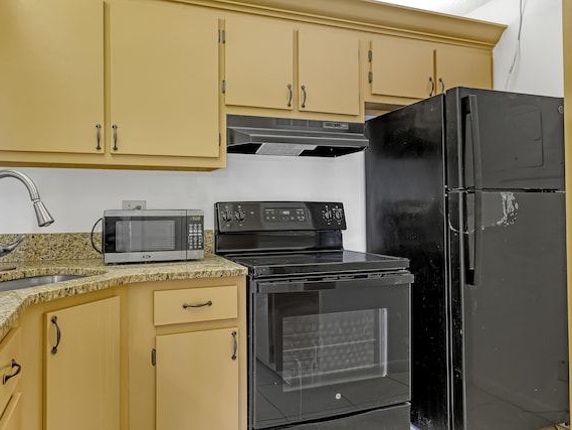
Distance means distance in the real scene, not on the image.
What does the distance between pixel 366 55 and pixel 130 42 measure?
122cm

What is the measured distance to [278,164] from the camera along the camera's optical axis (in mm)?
2509

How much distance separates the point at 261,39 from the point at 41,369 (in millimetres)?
1690

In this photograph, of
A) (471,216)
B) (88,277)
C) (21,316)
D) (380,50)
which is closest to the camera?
(21,316)

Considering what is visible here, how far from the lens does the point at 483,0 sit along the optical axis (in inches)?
106

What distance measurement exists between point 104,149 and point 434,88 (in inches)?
71.8

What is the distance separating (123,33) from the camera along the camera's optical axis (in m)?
1.88

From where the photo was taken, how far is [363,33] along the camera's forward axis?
7.63 feet

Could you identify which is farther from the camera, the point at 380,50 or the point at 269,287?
the point at 380,50

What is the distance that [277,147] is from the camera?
224 cm

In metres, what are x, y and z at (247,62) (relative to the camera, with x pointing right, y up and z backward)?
(-0.19, 0.75, -2.09)

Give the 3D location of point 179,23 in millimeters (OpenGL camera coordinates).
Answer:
(-495, 887, -1967)

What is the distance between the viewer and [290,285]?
70.9 inches

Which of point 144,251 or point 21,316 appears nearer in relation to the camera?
point 21,316

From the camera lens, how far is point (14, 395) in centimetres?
111

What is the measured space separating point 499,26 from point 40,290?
2.74m

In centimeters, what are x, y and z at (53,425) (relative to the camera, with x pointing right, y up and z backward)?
(-75, -67, -135)

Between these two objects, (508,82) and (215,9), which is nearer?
(215,9)

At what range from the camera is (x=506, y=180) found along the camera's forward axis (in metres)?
1.99

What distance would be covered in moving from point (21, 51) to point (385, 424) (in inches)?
89.2

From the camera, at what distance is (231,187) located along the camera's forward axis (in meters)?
2.40

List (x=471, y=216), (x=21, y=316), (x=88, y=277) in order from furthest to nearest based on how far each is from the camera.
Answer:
(x=471, y=216)
(x=88, y=277)
(x=21, y=316)

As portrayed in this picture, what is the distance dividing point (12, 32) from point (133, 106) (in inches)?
21.2
